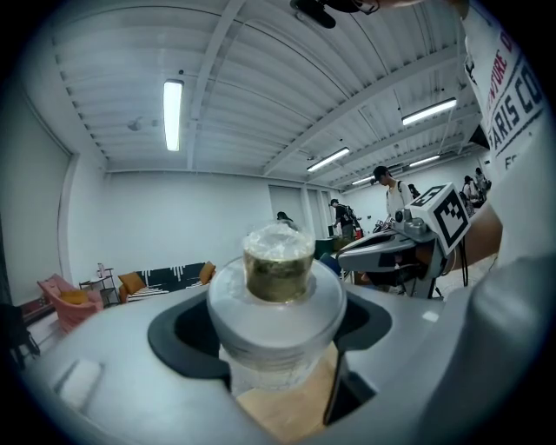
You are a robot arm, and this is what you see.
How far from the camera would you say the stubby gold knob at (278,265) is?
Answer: 6.4 cm
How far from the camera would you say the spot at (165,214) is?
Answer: 225.4 cm
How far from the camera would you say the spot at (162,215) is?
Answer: 221.7 cm
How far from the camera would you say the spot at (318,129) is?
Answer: 200.8 cm
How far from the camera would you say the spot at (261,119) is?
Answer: 182.8 cm
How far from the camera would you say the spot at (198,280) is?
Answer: 215.3 cm
